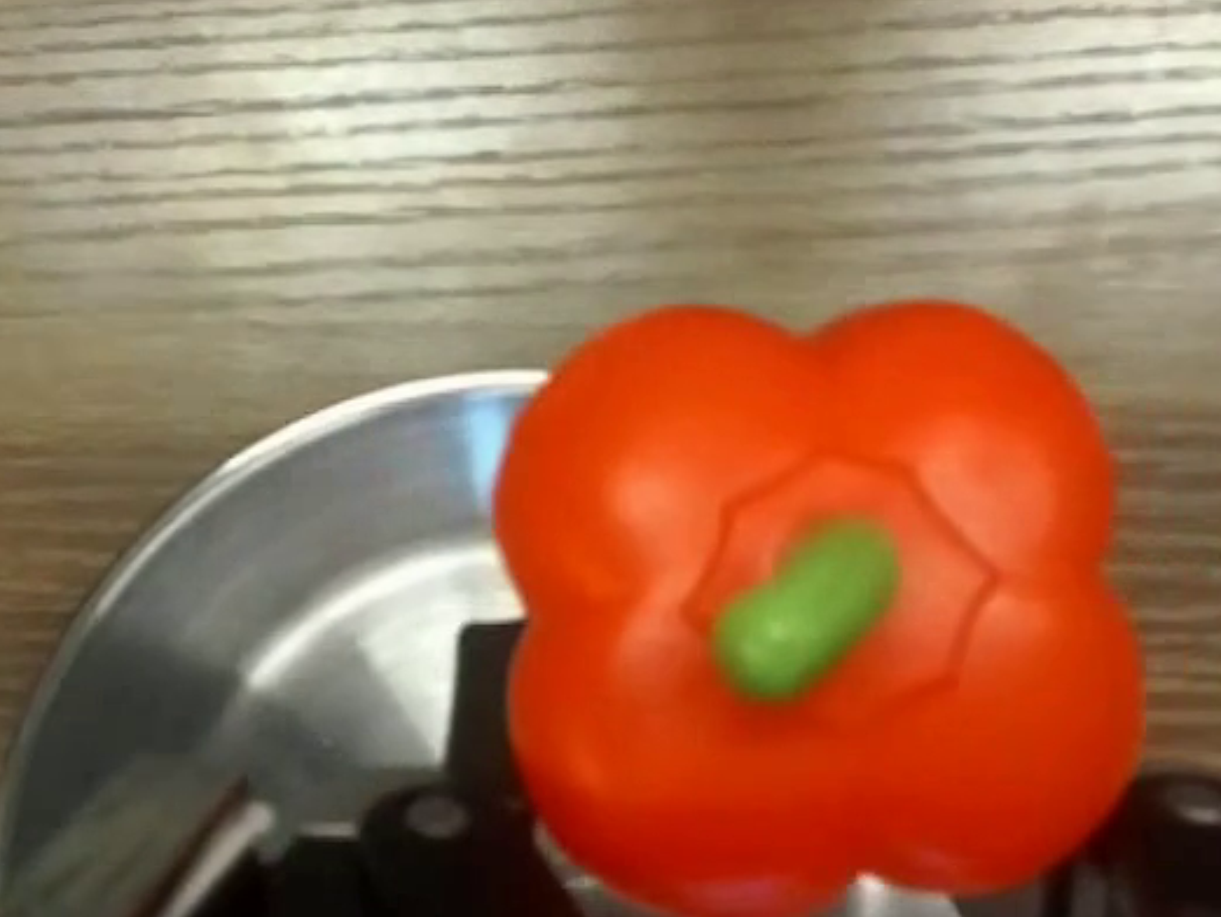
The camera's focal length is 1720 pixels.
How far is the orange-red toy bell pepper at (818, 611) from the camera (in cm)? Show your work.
Physical size ≈ 4.1 cm
Opposite edges: (526, 634), (1111, 588)
Size in the image = √((1111 - 526)² + (634 - 588)²) = 587 px
Distance = focal length × physical size / size in the image = 1720 × 4.1 / 587 = 12.0 cm
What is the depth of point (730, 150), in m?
0.241
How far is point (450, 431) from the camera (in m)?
0.223
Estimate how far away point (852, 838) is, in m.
0.117
